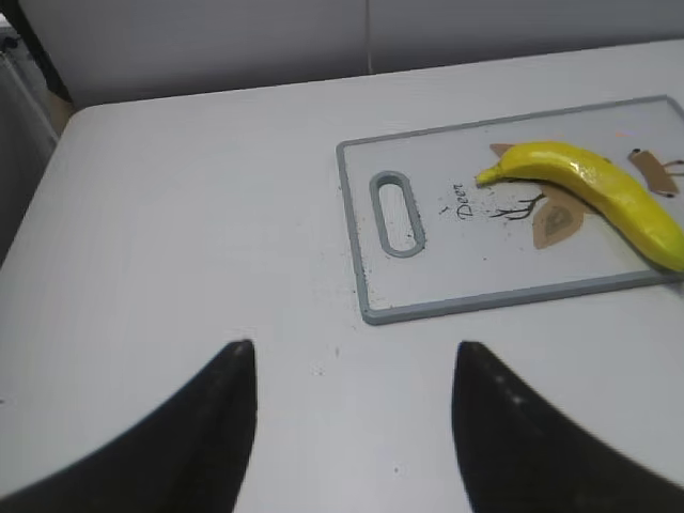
(1) Which is the more faraway one, the board located at 428,290 or point 437,81?
Solution: Seen from the camera, of the board located at 428,290 and point 437,81 the further one is point 437,81.
(2) the depth at point 593,126?
Solution: The camera is separated from point 593,126 by 0.551 m.
(3) What is the distance between the camera and point 14,451?
Solution: The z-distance from the camera to point 14,451 is 0.391 m.
(4) What distance is point 347,394 from the camera at?
Solution: The distance between the lens and point 347,394 is 0.394 m.
